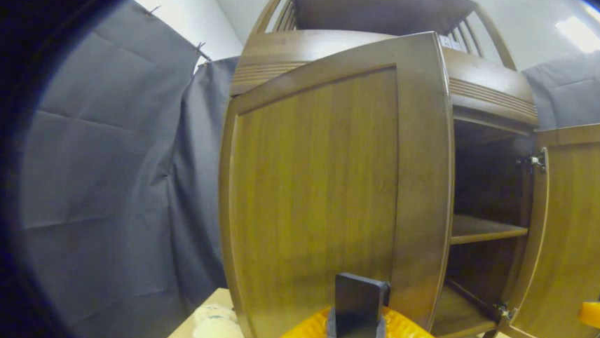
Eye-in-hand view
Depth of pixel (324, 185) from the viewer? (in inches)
3.3
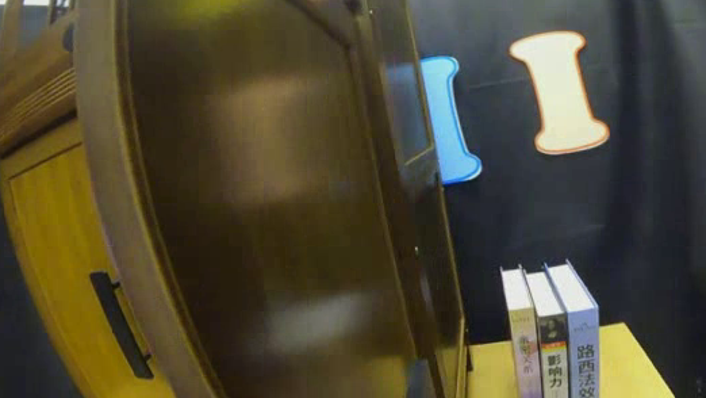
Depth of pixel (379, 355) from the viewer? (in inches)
10.2
